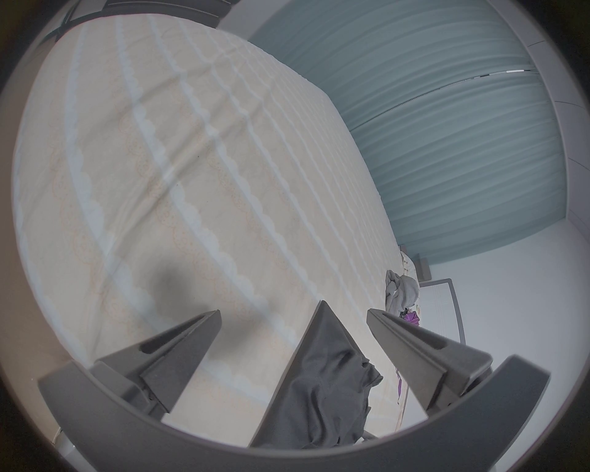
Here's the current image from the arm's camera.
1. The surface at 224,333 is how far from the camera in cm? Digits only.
12.3
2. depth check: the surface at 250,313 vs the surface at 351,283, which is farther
surface at 351,283
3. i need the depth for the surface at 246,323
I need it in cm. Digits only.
14.2
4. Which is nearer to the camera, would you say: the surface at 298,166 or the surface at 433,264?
surface at 298,166
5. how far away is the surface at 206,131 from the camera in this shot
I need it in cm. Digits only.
15.6
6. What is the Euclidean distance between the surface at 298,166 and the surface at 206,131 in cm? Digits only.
17.8
